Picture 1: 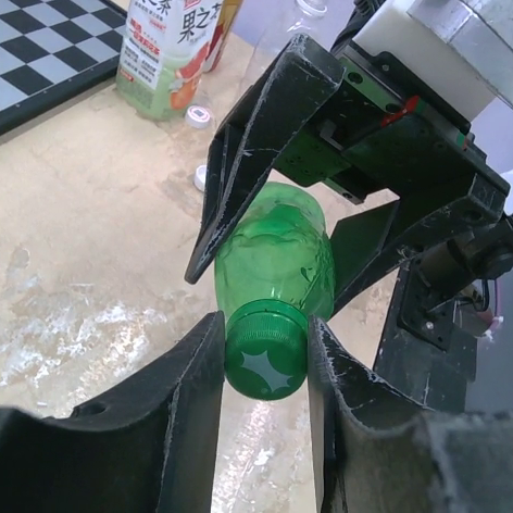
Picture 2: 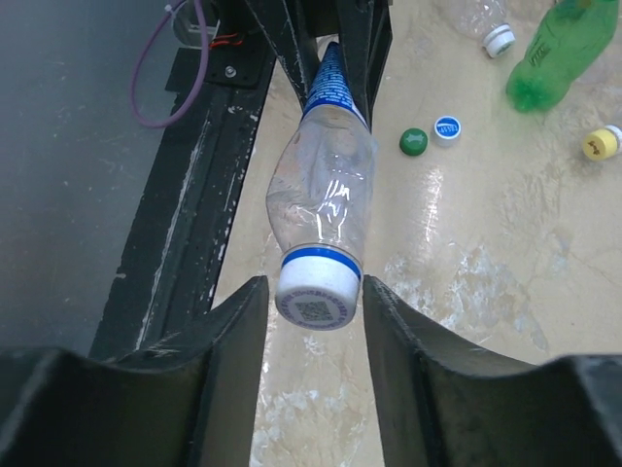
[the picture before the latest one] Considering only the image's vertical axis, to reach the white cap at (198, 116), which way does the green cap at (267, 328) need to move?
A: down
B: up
B
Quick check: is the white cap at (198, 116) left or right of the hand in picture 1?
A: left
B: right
A
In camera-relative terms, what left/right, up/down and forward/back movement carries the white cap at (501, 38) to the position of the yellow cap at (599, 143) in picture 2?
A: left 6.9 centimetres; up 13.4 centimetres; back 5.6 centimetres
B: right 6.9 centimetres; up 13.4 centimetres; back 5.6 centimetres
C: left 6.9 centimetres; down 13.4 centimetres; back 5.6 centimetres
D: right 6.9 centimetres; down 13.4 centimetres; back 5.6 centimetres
D
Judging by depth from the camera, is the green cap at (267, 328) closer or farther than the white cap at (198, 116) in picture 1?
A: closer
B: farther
A
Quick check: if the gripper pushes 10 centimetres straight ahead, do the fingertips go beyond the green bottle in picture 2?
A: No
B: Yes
A
